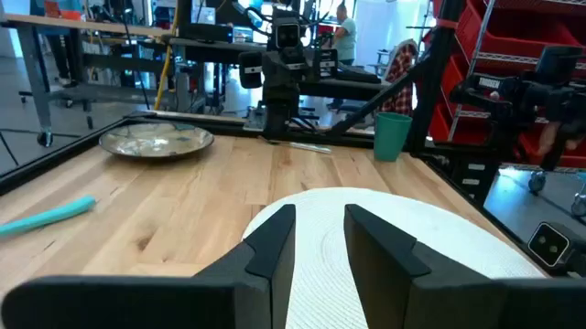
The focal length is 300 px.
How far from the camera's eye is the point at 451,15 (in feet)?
2.102

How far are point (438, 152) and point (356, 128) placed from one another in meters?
0.215

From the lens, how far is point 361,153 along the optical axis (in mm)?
677

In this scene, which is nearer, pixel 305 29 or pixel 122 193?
pixel 122 193

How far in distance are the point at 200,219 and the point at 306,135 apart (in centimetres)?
40.8

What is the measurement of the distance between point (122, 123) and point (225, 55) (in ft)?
1.511

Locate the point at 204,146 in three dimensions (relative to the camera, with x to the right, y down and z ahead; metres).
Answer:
(-0.187, -0.043, 0.611)

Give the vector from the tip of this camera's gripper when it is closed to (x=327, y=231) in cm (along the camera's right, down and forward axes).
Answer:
(3.1, 6.4, 27.1)

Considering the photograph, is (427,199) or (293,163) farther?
(293,163)

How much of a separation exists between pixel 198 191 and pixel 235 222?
0.339 ft

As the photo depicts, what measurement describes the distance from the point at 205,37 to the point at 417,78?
2.333 ft

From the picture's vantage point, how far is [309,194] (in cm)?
47.1

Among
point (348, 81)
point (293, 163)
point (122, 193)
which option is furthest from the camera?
point (348, 81)

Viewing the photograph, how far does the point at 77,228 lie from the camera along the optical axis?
1.141 ft

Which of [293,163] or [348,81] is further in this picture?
[348,81]

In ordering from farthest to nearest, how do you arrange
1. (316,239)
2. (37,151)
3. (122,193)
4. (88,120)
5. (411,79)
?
(88,120)
(37,151)
(411,79)
(122,193)
(316,239)

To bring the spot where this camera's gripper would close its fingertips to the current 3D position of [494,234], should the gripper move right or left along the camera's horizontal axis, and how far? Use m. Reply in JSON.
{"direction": "right", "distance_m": 0.279}

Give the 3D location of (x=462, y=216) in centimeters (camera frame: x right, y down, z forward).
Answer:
(26.2, 7.7, 46.2)

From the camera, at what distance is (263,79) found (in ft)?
1.818

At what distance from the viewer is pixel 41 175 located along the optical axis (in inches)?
17.98

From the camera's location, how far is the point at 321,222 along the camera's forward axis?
39.8 centimetres

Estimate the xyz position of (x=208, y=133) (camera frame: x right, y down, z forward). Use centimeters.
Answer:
(-19.4, -7.4, 65.9)

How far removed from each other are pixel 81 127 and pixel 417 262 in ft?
11.755

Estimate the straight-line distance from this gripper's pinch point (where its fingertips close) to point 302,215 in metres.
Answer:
0.303

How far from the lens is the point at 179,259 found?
1.039 ft

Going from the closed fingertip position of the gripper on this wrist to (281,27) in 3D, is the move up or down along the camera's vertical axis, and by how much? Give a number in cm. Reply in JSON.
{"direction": "up", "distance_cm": 27.0}

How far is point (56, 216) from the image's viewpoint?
35.6 cm
